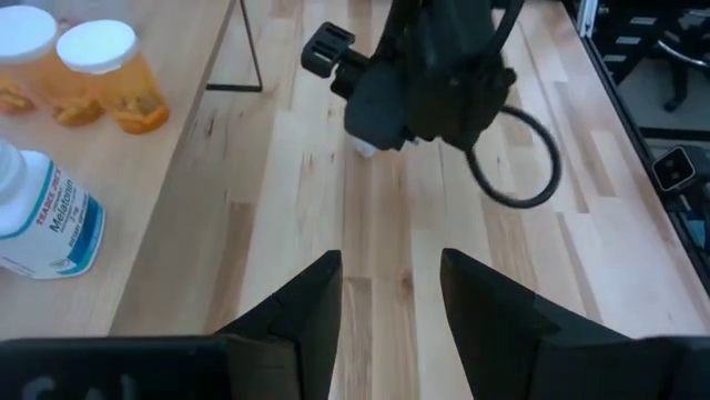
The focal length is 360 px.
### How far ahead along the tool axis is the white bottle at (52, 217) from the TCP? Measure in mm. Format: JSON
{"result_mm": 72}

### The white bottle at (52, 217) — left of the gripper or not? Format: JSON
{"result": true}

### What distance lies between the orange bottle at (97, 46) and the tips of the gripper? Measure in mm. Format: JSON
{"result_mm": 240}

